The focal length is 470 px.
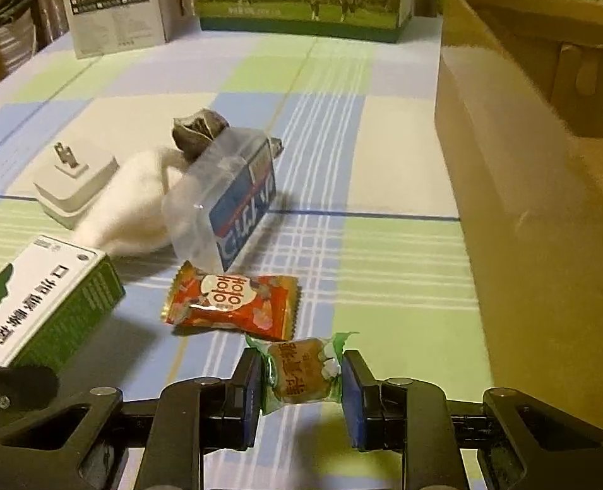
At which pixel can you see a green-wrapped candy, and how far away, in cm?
(300,370), 13.6 cm

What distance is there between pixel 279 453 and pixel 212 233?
117 mm

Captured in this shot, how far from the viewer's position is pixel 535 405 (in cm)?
8.1

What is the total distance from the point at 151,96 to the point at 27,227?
0.204 meters

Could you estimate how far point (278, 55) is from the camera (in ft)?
1.694

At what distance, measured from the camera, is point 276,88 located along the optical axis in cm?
45.2

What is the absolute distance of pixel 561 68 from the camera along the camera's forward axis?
0.329 metres

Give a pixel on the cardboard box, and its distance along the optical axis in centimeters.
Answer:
(586, 216), 11.8 centimeters

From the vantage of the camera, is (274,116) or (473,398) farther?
(274,116)

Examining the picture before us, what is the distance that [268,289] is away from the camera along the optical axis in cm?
25.2

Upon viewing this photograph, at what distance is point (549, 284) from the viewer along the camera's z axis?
14.7cm

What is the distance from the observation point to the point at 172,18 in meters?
0.577

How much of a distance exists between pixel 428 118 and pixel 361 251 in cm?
18.0

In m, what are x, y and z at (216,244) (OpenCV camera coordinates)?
(-0.045, -0.001, 0.252)

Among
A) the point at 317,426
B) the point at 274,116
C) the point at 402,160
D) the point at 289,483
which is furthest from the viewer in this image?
the point at 274,116

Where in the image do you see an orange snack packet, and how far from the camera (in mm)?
[233,307], 240 mm

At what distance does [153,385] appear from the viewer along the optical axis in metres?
0.221

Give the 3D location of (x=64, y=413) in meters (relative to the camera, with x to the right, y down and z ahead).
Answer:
(-0.045, 0.032, 0.078)

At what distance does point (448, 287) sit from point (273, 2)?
1.475ft

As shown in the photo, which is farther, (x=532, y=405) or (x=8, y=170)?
(x=8, y=170)
